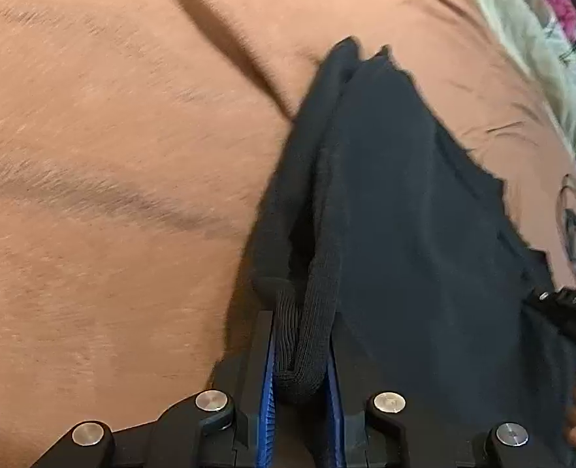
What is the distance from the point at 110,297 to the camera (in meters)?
0.125

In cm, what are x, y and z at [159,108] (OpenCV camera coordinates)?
(-5.5, -5.3, 16.1)

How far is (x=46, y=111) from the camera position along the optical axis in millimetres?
126

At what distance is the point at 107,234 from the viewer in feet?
0.431

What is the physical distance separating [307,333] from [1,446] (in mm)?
101

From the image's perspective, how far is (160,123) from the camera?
15.9 centimetres

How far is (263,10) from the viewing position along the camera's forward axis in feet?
0.775

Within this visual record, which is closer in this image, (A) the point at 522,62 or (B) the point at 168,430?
(B) the point at 168,430

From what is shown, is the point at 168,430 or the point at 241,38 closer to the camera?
the point at 168,430

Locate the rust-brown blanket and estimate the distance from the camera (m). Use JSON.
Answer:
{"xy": [31, 92], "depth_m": 0.123}

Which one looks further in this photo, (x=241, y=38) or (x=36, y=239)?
(x=241, y=38)

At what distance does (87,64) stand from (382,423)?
6.46 inches

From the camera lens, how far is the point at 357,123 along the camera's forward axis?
22.8 cm

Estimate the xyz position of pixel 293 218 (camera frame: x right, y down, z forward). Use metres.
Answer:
(0.002, -0.007, 0.177)

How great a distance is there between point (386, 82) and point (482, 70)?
0.410 meters

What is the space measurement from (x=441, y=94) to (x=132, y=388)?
1.409ft

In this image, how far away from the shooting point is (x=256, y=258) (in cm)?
16.5

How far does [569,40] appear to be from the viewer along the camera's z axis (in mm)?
1225
